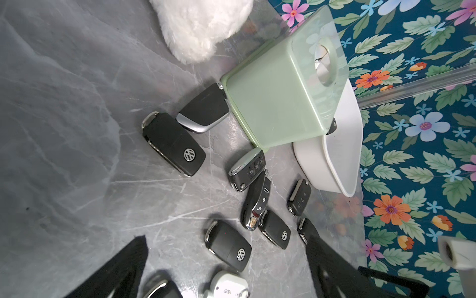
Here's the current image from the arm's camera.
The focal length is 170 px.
Splitting the photo into two halves along a vertical line through the gripper, is the round silver badge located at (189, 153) found in the left or right part? Answer in JSON.
=> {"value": "left"}
Sorting the image centre and the black car key located at (166, 135) by x ascending, which comes first, the object or the centre? Answer in JSON.
=> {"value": "the object"}
Viewing the camera frame through a mirror by mistake, on which side of the gripper would the round silver badge seem to be, left or right? Answer in JSON.
=> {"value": "right"}
